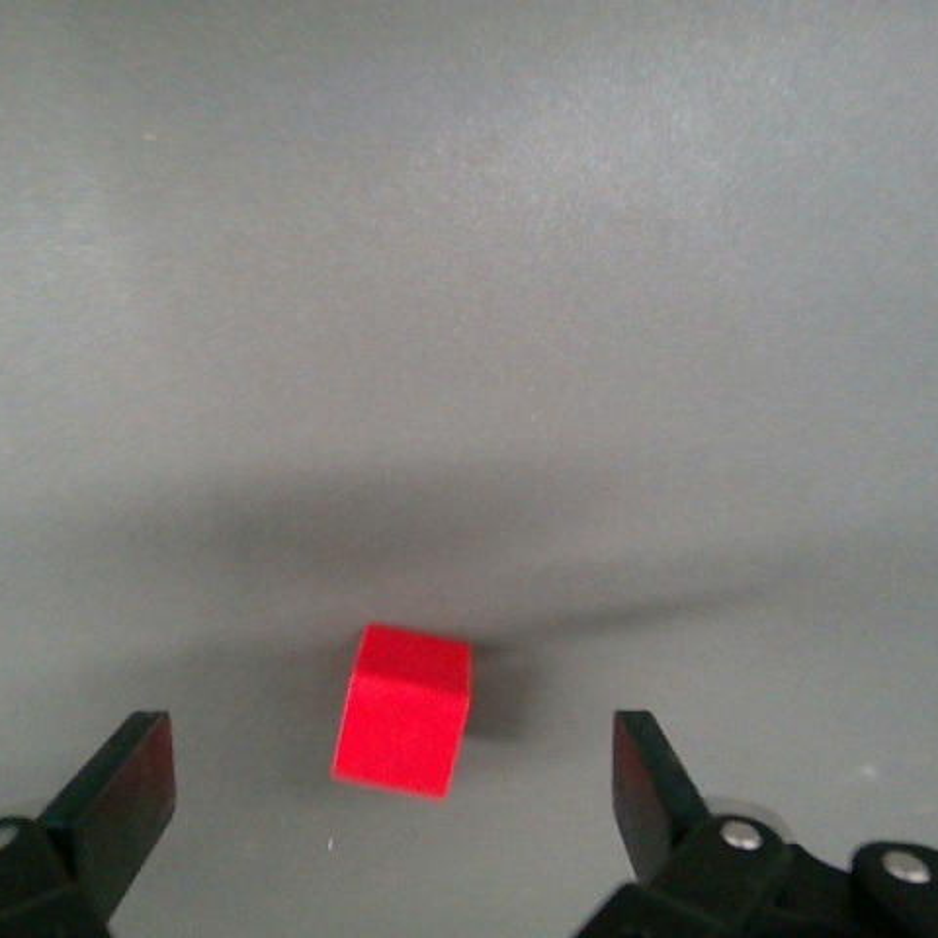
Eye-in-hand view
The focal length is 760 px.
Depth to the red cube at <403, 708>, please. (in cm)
Roughly 21.5cm from the viewpoint.
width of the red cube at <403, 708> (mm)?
It's about 35mm across.
